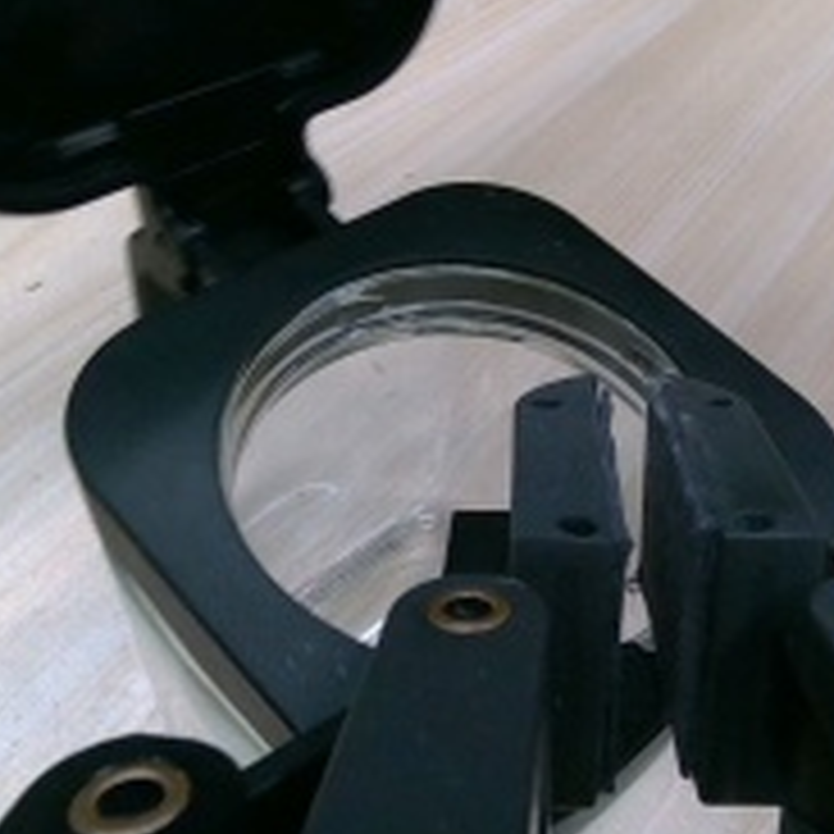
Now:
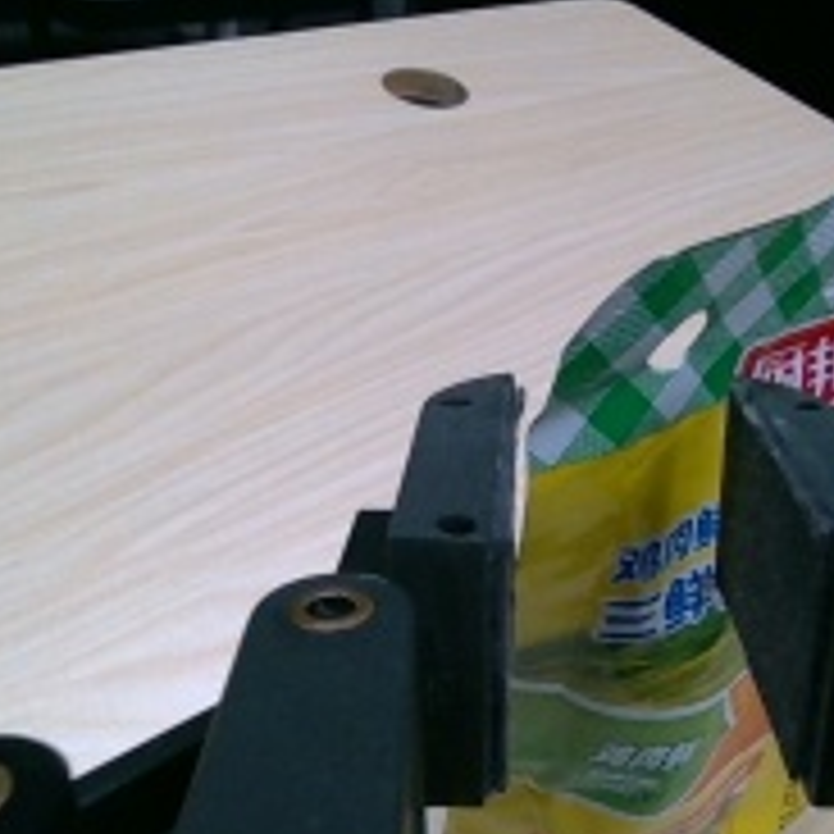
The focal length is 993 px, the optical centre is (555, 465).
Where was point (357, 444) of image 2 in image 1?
out of view
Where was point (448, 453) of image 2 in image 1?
on the gripper
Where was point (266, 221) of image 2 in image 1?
out of view
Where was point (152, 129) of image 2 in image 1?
out of view
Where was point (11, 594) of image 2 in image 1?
out of view
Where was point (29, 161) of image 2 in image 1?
out of view
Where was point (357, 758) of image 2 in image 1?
on the gripper
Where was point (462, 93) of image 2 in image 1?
out of view
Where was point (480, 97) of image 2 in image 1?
out of view
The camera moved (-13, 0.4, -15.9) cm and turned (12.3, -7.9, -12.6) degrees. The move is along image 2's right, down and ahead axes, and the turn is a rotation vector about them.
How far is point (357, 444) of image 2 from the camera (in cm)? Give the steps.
In image 1: out of view, so can't triangulate
Depth ≈ 35.1 cm
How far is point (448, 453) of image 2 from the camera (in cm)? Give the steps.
In image 1: it moves with the camera, so can't triangulate
Depth ≈ 9.4 cm
